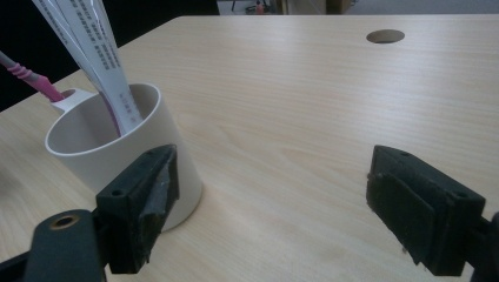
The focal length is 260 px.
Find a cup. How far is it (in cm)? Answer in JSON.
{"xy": [84, 142], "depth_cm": 18.4}
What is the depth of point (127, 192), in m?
0.065
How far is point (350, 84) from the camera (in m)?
0.301
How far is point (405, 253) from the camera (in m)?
0.159
